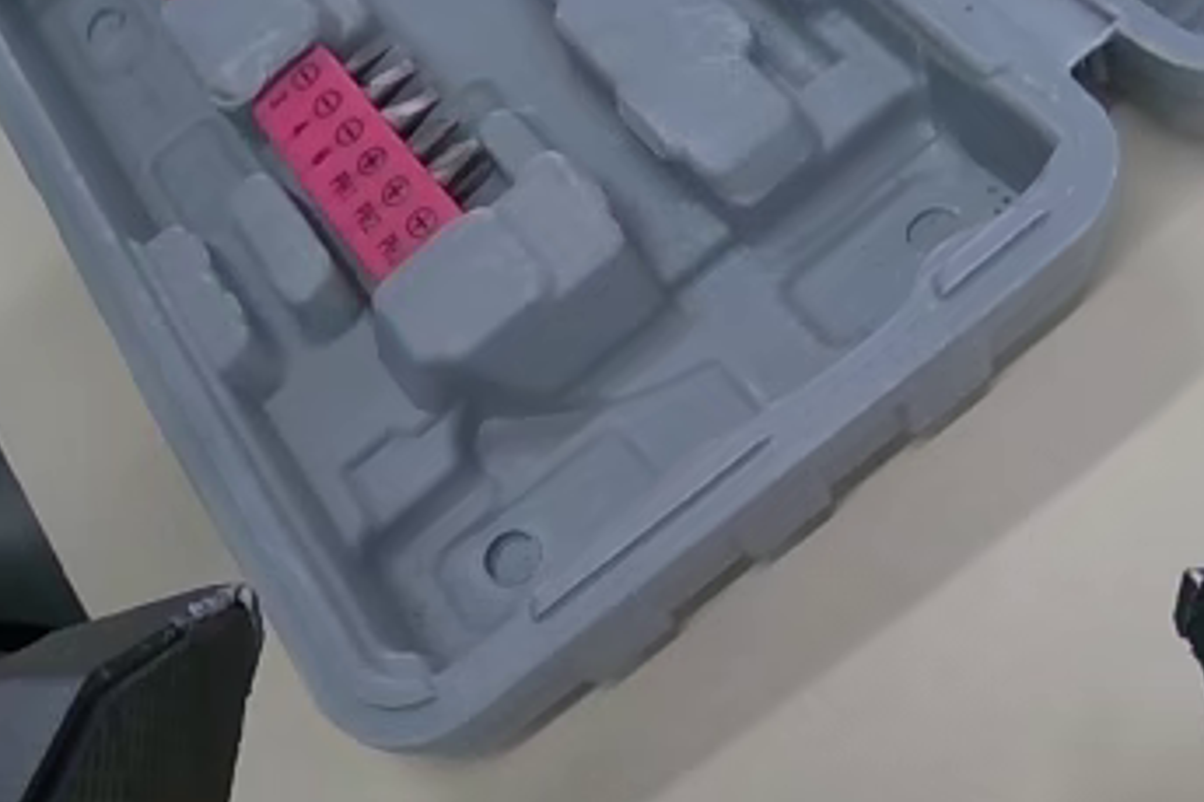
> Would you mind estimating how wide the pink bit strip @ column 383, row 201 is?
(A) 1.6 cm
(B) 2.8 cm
A
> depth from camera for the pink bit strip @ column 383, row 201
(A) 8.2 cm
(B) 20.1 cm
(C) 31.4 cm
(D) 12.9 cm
B
